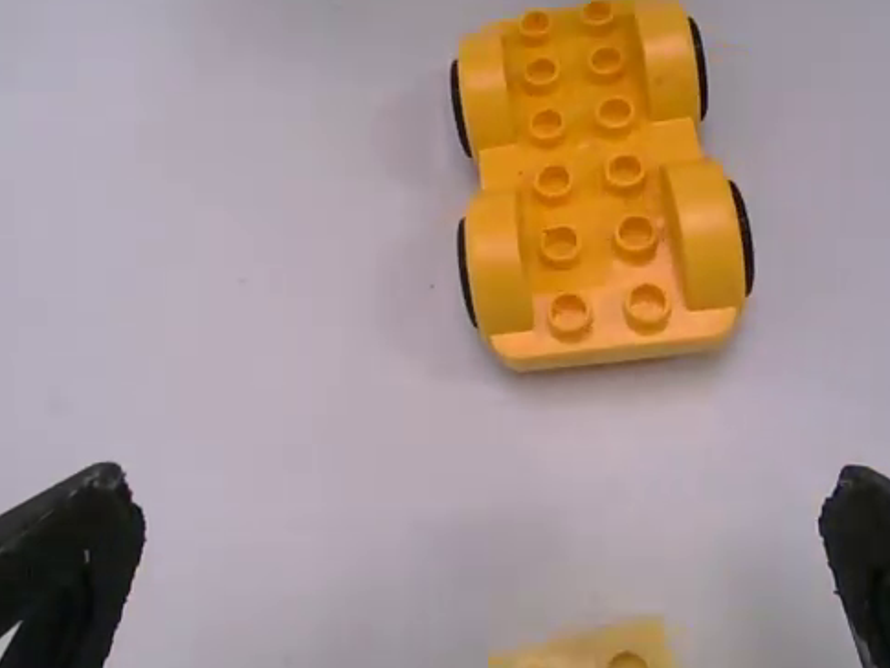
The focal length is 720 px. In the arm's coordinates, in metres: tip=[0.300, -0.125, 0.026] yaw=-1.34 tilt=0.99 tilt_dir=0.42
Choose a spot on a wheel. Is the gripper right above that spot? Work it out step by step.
Wheel: at (456, 96)
Going straight down, the gripper lands at: (564, 553)
Gap right in the image ≈ -0.015 m
Gap up in the image ≈ 0.105 m
Image right, in the arm's axes = (cos(yaw), sin(yaw)) = (cos(-1.34), sin(-1.34)) = (0.229, -0.973)
Image up, in the arm's axes = (-sin(yaw), cos(yaw)) = (0.973, 0.229)
Move = gap right × image right + gap up × image up = -0.015 × (0.229, -0.973) + 0.105 × (0.973, 0.229) = (0.099, 0.039) m
Goal = tip + move = (0.300, -0.125) + (0.099, 0.039) = (0.399, -0.086) m
Length of the move = √(0.099² + 0.039²) = 0.106 m
Lined up (within 0.02 m)? 0.106 ≥ 0.02, so no
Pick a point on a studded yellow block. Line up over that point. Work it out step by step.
Studded yellow block: at (608, 243)
Going straight down, the gripper lands at: (564, 553)
Gap right in the image ≈ 0.018 m
Gap up in the image ≈ 0.057 m
Image right, in the arm's axes = (cos(yaw), sin(yaw)) = (cos(-1.34), sin(-1.34)) = (0.229, -0.973)
Image up, in the arm's axes = (-sin(yaw), cos(yaw)) = (0.973, 0.229)
Move = gap right × image right + gap up × image up = 0.018 × (0.229, -0.973) + 0.057 × (0.973, 0.229) = (0.060, -0.004) m
Goal = tip + move = (0.300, -0.125) + (0.060, -0.004) = (0.360, -0.129) m
Length of the move = √(0.060² + (-0.004)²) = 0.060 m
Lined up already (within 0.02 m)? 0.060 ≥ 0.02, so no
